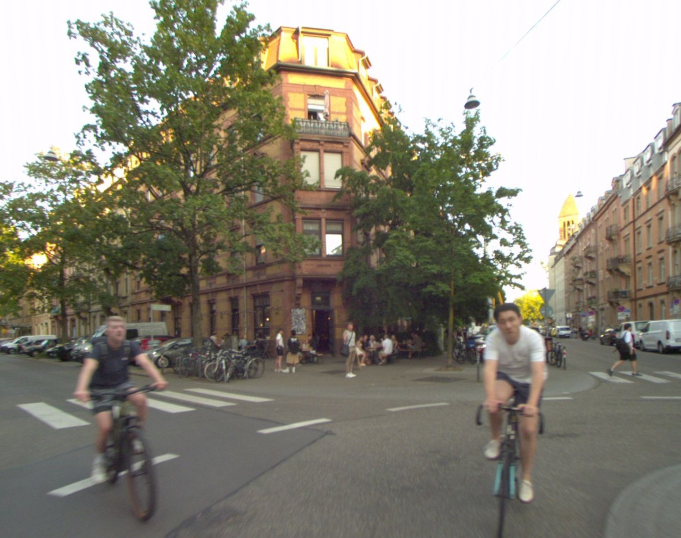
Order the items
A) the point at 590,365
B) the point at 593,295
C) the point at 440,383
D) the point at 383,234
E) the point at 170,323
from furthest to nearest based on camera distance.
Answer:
the point at 593,295, the point at 170,323, the point at 383,234, the point at 590,365, the point at 440,383

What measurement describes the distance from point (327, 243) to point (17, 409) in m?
15.9

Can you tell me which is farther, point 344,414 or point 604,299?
point 604,299

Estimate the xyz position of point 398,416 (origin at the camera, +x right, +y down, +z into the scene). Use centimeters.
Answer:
(112, 292, 813)

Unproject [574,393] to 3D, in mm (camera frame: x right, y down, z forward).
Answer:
(6151, 3319, 10998)

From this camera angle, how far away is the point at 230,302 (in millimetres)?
27204

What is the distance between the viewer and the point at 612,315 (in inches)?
2003

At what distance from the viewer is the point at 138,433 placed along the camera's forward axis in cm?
387

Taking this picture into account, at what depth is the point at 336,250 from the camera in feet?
76.9

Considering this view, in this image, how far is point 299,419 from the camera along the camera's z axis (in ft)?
26.3

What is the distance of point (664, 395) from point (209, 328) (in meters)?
25.1

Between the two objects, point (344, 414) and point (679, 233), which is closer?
point (344, 414)

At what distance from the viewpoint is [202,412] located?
29.6 feet

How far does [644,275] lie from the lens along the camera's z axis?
39.9 m

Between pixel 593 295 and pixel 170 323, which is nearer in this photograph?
pixel 170 323

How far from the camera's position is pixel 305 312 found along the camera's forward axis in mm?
23158

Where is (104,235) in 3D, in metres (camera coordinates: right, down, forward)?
(-10.80, -1.41, 19.93)

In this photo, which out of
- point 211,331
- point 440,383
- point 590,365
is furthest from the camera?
point 211,331

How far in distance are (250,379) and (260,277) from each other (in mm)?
10913

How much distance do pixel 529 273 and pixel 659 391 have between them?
5481 millimetres

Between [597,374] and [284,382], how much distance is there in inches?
461

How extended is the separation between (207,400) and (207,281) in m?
19.5

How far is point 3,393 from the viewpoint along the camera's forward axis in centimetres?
1287
